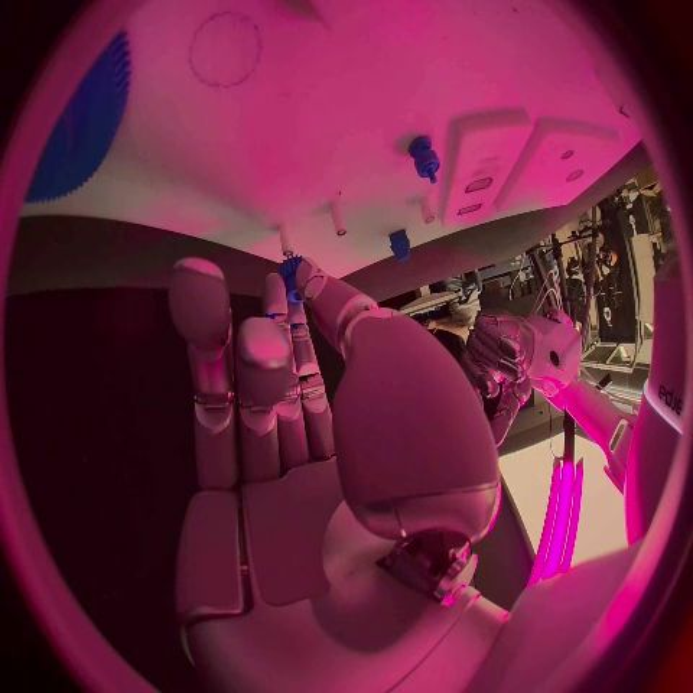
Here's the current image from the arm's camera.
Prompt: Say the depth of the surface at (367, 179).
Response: About 10.5 cm

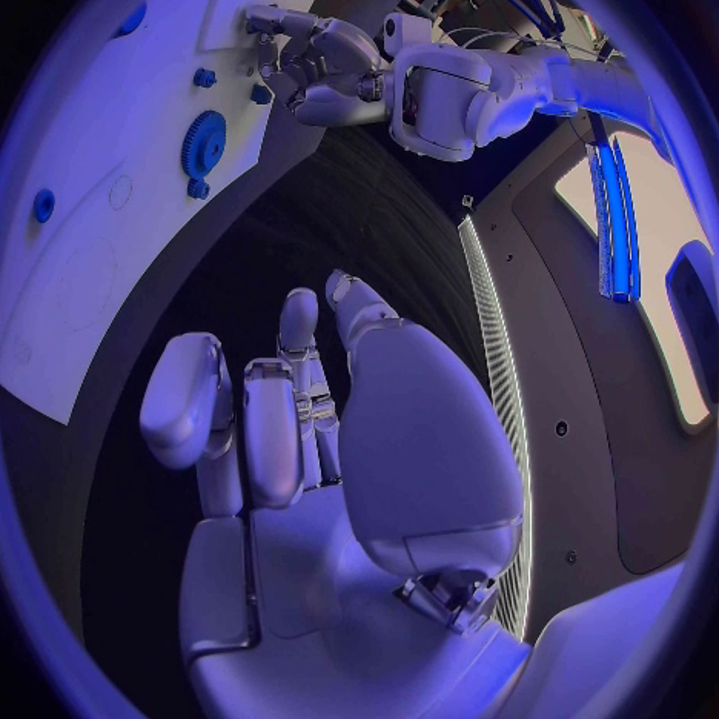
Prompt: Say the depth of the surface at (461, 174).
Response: About 219.1 cm

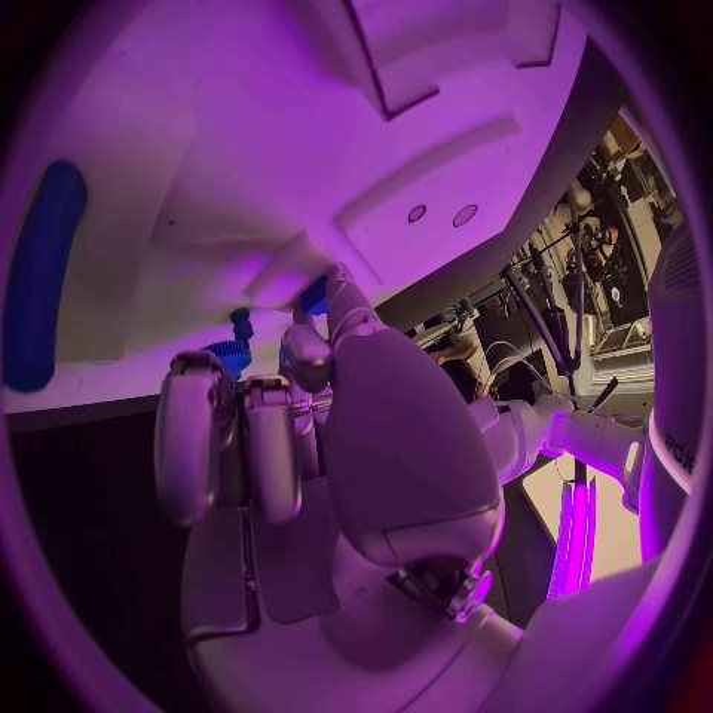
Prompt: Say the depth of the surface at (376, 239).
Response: About 11.1 cm

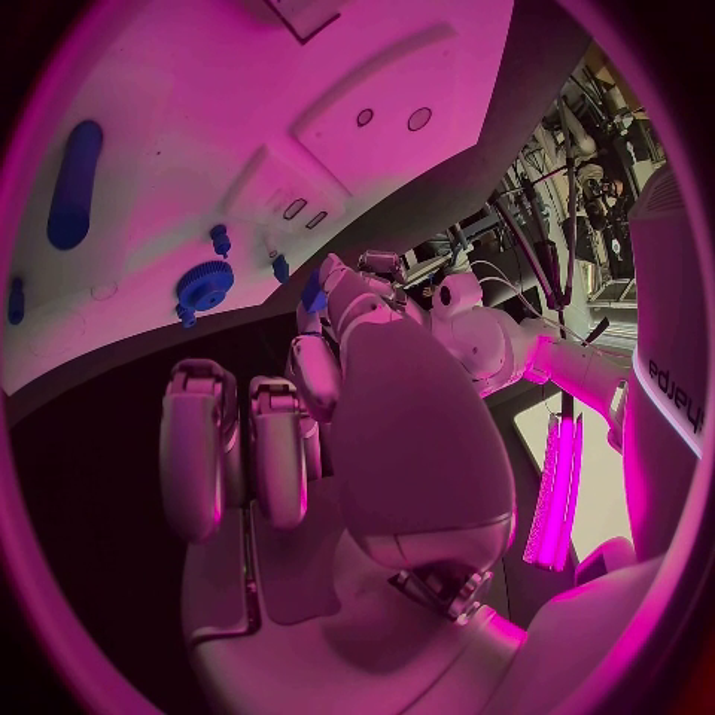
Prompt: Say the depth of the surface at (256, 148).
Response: About 8.7 cm

